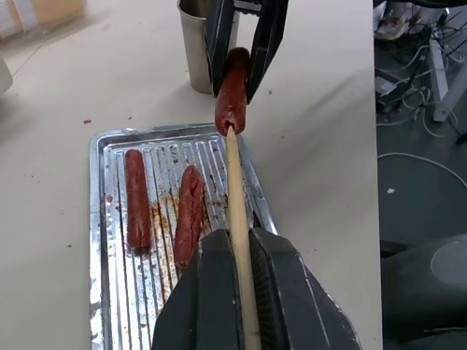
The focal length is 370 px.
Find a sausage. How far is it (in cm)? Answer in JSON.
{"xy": [230, 107], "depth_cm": 17.7}
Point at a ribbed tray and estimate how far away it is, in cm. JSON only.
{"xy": [133, 285], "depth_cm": 26.0}
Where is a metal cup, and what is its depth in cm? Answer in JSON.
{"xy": [195, 30], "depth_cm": 33.4}
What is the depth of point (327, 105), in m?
0.374
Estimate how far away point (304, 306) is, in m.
0.065
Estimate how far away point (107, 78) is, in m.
0.425
